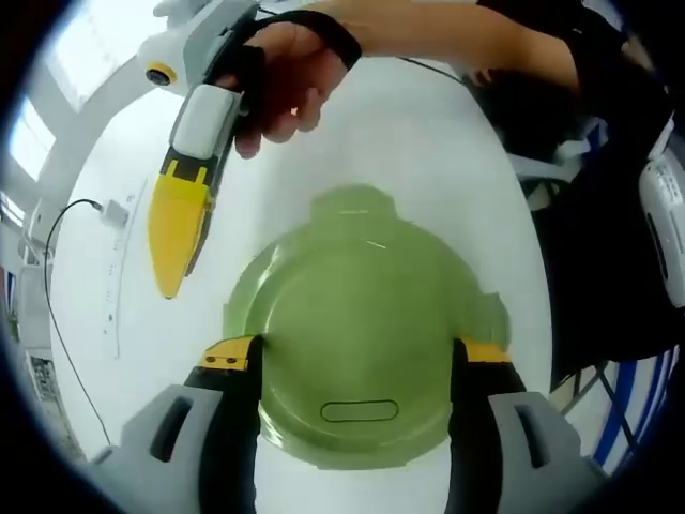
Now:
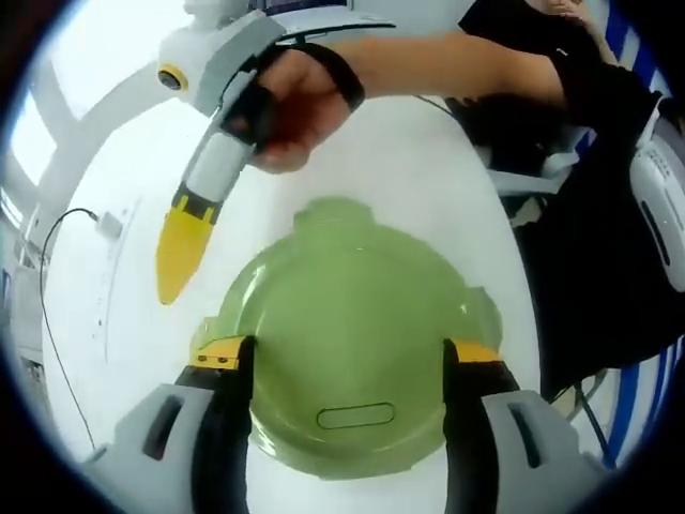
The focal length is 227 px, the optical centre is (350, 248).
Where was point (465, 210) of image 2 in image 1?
[484, 196]
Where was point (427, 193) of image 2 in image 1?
[447, 176]
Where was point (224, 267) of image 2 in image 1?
[232, 256]
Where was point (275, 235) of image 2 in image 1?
[287, 220]
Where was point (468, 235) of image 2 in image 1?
[487, 222]
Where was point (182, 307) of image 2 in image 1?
[189, 302]
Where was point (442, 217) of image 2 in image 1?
[462, 203]
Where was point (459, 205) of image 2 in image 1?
[479, 190]
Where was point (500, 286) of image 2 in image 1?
[517, 276]
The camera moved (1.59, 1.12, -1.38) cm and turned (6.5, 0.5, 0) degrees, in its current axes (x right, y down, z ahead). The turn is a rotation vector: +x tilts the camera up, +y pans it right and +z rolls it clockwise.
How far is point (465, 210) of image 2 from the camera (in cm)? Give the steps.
Match in image 1: (484, 196)
Lens distortion: too large to triangulate
Depth ≈ 24.7 cm
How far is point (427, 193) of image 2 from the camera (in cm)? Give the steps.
Match in image 1: (447, 176)
Lens distortion: too large to triangulate
Depth ≈ 25.6 cm
